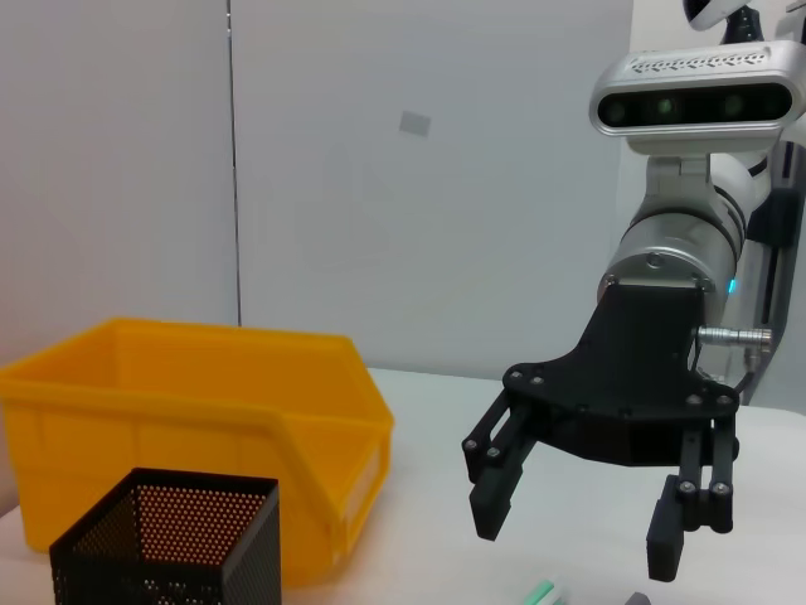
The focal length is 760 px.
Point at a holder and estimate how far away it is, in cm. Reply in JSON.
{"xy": [165, 543], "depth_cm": 36.8}
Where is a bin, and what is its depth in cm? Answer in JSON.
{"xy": [190, 403], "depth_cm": 41.4}
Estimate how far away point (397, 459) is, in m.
0.617
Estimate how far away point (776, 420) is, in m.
0.707
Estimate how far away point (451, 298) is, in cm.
80.4
